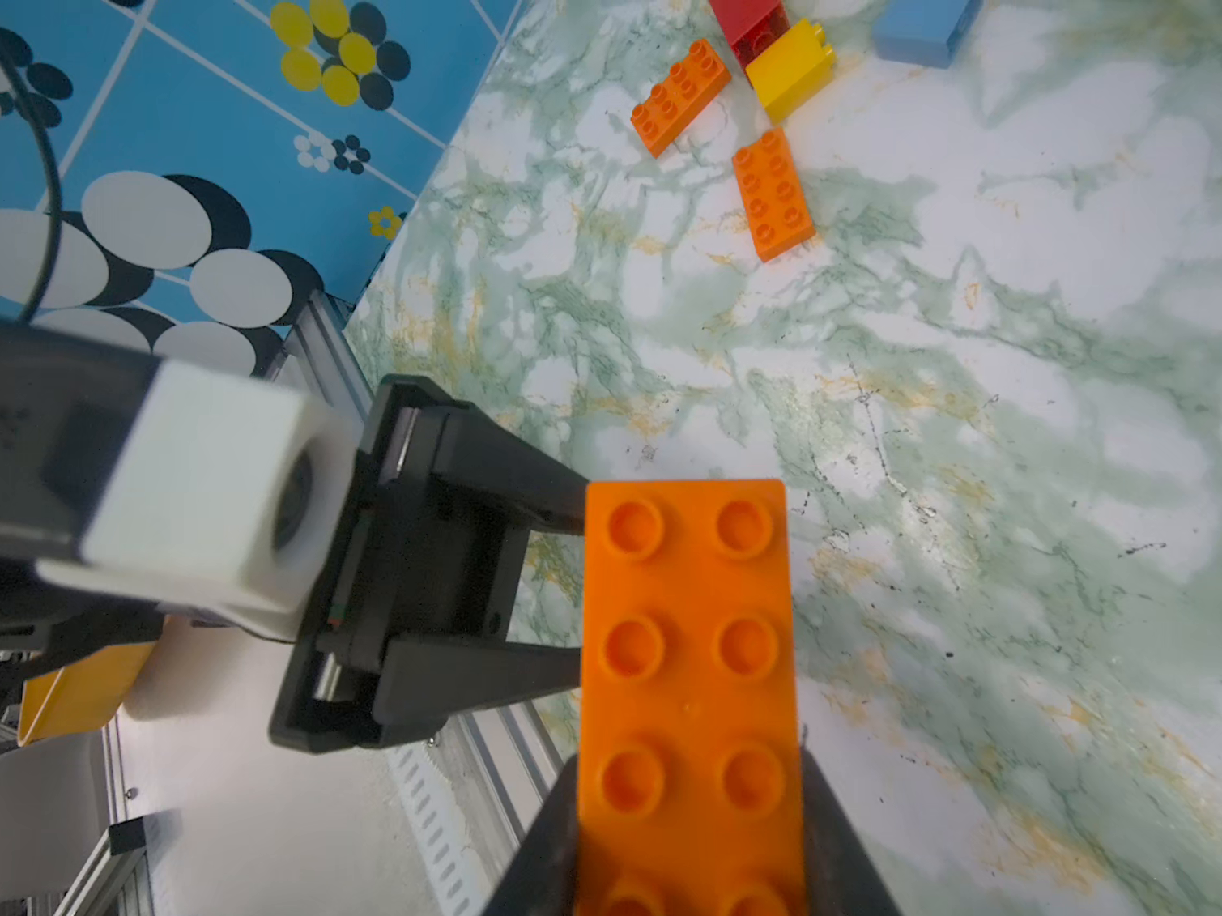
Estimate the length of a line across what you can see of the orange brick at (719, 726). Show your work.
Physical span: about 3.0 cm
Opposite edges: (581, 726), (796, 726)
Apparent span = 796 - 581 = 215 px
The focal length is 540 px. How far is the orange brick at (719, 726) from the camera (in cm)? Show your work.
Distance = focal length * physical span / apparent span = 540 * 3.0 / 215 = 7.5 cm
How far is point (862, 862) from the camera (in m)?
0.071
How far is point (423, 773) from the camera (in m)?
0.364
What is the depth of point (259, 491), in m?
0.083
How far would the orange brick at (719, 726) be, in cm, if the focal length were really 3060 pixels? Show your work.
Distance = focal length * physical span / apparent span = 3060 * 3.0 / 215 = 42.7 cm
